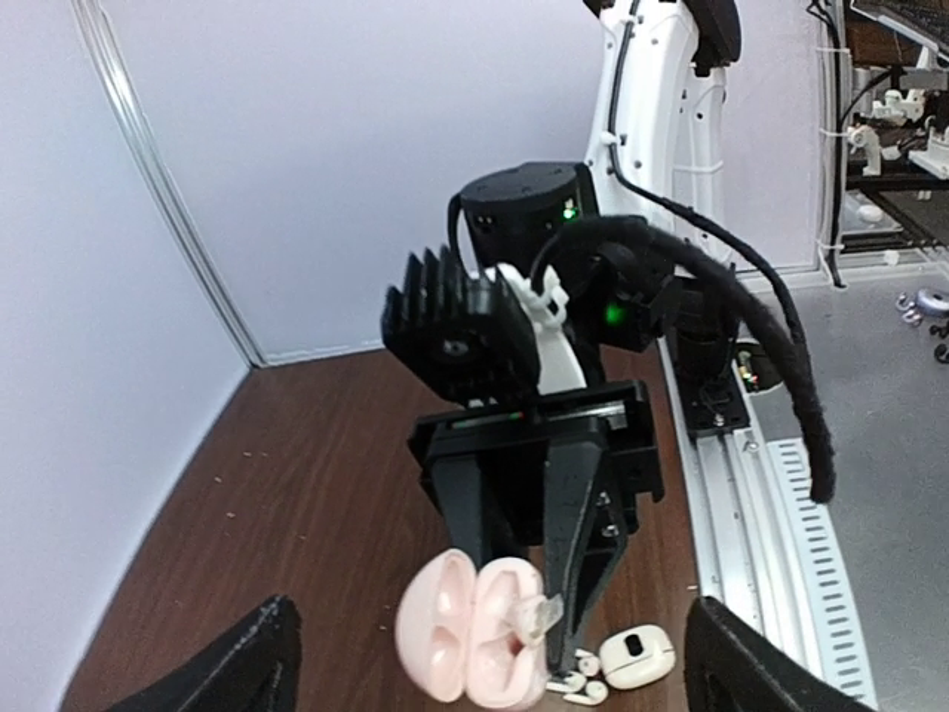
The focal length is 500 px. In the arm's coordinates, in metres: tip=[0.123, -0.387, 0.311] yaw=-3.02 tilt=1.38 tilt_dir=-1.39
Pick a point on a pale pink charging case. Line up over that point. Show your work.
Pale pink charging case: at (460, 645)
Going straight down, the gripper lands at: (537, 692)
Offset right in the image ≈ -0.021 m
Offset up in the image ≈ 0.017 m
Image right, in the arm's axes = (cos(yaw), sin(yaw)) = (cos(-3.02), sin(-3.02)) = (-0.993, -0.121)
Image up, in the arm's axes = (-sin(yaw), cos(yaw)) = (0.121, -0.993)
Move = offset right × image right + offset up × image up = -0.021 × (-0.993, -0.121) + 0.017 × (0.121, -0.993) = (0.023, -0.014) m
Target = tip + move = (0.123, -0.387) + (0.023, -0.014) = (0.146, -0.401) m
Length of the move = √(0.023² + (-0.014)²) = 0.027 m
Lined up before moving (within 0.02 m)? 0.027 ≥ 0.02, so no
